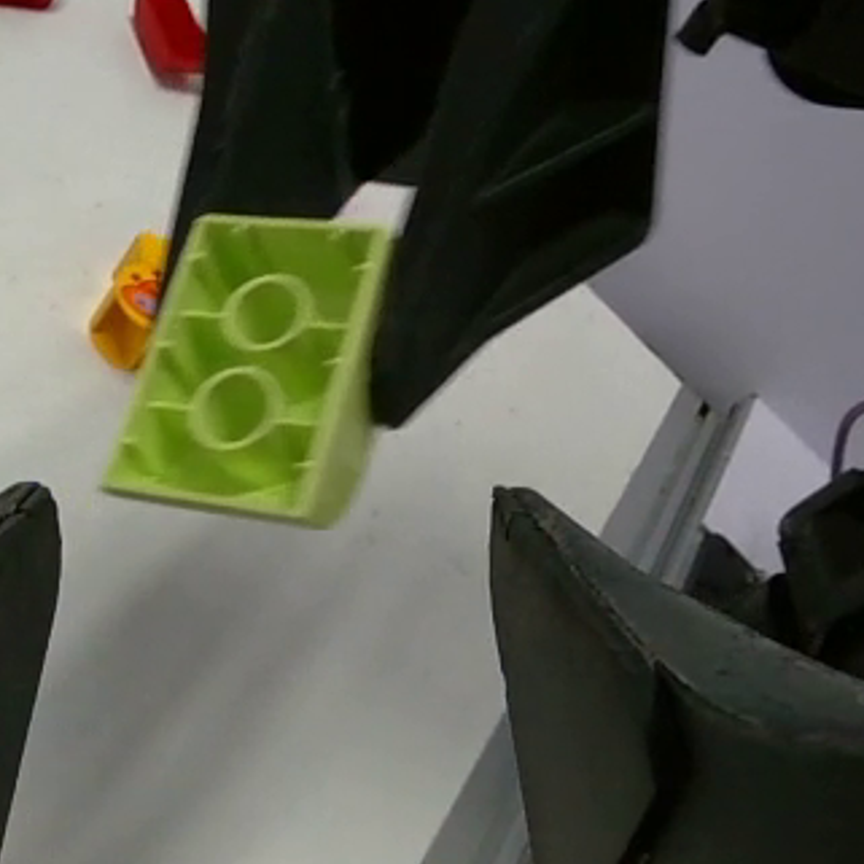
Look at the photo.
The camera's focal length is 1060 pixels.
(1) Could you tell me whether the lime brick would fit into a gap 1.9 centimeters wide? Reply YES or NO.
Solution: NO.
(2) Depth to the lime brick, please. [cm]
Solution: 15.6 centimeters.
